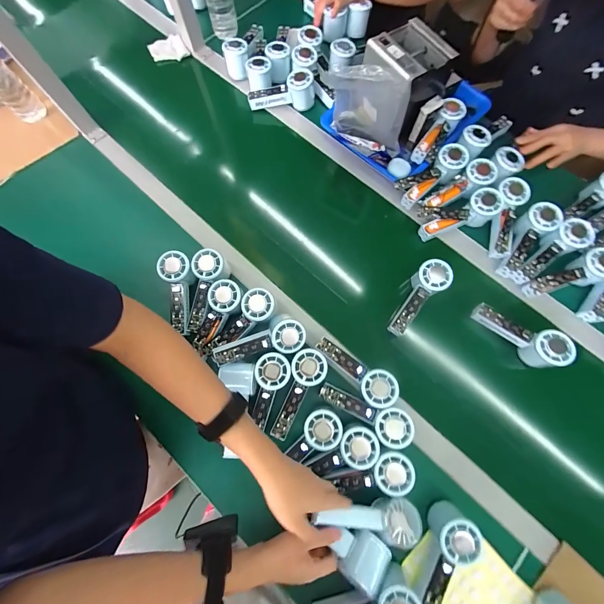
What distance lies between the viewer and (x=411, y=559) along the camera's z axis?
429 mm

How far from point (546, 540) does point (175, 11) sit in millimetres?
1338

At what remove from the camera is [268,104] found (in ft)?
2.09

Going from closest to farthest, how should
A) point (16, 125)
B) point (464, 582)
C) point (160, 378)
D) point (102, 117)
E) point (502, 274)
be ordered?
point (160, 378)
point (464, 582)
point (502, 274)
point (16, 125)
point (102, 117)

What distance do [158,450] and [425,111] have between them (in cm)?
84.0

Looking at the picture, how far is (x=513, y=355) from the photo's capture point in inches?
20.45

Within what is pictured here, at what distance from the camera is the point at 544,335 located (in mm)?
461

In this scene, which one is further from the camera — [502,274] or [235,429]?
[502,274]

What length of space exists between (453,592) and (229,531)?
13.59 inches

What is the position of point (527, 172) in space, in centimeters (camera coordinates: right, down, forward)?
(47.7, -27.4, 58.6)

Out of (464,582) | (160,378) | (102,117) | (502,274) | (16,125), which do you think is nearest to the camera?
(160,378)

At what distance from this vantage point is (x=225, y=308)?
1.567ft

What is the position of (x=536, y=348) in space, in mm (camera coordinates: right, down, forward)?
(389, 78, 458)

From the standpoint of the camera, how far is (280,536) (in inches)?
14.73

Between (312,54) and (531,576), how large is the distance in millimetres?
1035

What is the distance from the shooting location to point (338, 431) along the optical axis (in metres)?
0.42

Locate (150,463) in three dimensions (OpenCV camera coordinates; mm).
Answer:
(-266, 284, 487)

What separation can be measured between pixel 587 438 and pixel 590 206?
4.322ft

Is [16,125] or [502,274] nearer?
[502,274]

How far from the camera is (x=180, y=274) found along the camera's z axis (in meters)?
0.49

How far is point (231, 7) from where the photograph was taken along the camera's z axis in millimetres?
661

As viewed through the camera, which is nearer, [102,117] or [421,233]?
[421,233]

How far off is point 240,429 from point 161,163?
0.96 m
